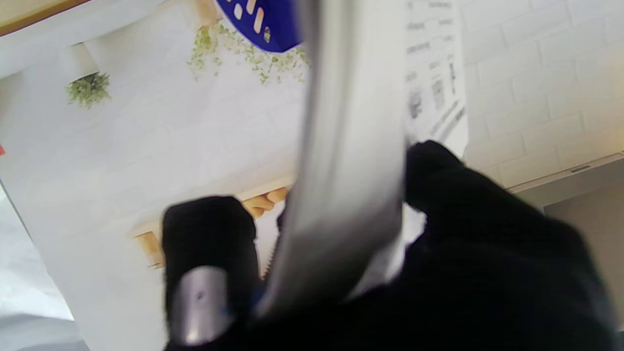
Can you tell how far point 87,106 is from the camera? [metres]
0.512
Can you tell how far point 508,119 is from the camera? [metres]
0.488
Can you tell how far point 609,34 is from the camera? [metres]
0.439
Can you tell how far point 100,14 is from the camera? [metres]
0.469
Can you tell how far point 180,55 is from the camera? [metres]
0.498
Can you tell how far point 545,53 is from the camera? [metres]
0.455
